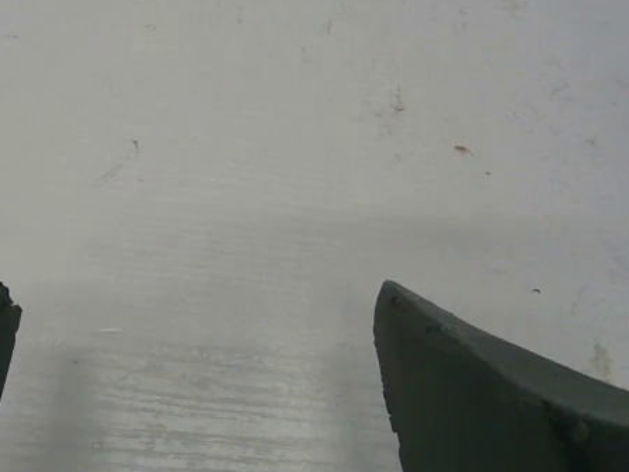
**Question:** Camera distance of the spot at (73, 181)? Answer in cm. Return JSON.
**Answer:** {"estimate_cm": 20.1}

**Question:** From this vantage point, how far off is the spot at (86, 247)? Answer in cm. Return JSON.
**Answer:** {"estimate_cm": 19.2}

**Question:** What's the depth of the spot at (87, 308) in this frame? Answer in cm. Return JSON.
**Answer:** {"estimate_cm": 18.3}

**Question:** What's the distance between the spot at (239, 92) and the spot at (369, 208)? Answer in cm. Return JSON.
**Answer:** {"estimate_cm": 6.6}

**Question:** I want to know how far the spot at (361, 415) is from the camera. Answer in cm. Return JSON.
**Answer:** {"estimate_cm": 18.1}

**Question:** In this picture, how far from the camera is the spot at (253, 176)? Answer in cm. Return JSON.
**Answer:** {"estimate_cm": 21.1}

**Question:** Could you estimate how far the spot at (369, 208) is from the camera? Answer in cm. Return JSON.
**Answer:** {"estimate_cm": 21.1}

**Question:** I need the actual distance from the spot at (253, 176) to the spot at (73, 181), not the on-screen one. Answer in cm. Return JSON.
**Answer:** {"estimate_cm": 6.3}

